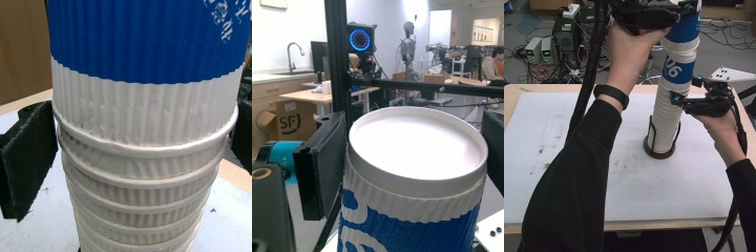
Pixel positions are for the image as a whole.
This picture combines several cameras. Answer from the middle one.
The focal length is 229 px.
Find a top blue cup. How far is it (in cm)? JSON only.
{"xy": [415, 173], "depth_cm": 7.7}
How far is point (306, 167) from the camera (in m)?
0.071
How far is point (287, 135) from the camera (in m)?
2.398
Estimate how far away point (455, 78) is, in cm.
252.8
